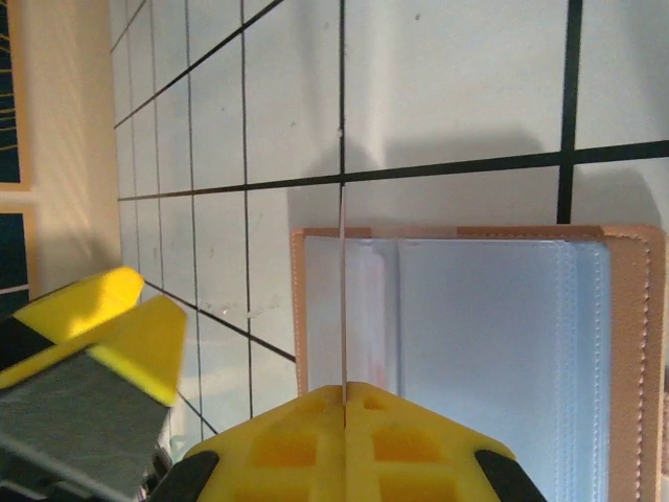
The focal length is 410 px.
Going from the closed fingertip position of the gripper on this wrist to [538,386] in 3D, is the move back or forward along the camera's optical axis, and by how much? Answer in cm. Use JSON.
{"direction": "forward", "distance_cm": 2.5}

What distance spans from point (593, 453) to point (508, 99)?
0.10 m

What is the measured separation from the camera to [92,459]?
12.9 centimetres

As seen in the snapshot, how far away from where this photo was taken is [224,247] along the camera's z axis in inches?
12.00

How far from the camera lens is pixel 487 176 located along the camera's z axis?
135 millimetres

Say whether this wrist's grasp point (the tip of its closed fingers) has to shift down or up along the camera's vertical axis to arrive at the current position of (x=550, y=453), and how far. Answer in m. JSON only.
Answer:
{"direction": "down", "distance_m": 0.022}

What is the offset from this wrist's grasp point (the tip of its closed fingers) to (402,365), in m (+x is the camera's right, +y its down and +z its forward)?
(0.024, 0.008, 0.065)

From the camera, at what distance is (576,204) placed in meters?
0.11

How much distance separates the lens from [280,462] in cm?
7.0

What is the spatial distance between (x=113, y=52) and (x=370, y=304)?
56.8 centimetres

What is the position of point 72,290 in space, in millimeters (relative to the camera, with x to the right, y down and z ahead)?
(-146, 19, 228)

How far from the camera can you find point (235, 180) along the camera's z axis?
281 millimetres

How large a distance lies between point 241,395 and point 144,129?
0.32 metres

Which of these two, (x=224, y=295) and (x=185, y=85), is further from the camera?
(x=185, y=85)

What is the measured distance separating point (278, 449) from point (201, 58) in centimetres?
32.0

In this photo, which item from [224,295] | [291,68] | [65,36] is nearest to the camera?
[291,68]

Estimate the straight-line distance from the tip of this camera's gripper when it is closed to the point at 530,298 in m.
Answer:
0.06

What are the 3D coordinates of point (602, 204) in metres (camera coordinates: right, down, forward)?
(0.071, -0.013, 0.109)

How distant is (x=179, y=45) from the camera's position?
0.35 m

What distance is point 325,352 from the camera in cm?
20.0

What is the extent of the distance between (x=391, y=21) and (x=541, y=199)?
0.311 ft

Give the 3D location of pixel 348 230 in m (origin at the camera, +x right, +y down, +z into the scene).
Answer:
(0.007, -0.011, 0.190)

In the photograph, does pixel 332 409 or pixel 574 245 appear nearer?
pixel 332 409

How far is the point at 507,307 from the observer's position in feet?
0.41

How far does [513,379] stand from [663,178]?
66 mm

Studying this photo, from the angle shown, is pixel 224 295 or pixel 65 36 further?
pixel 65 36

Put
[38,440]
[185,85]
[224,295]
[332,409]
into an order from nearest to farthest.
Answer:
[332,409], [38,440], [224,295], [185,85]
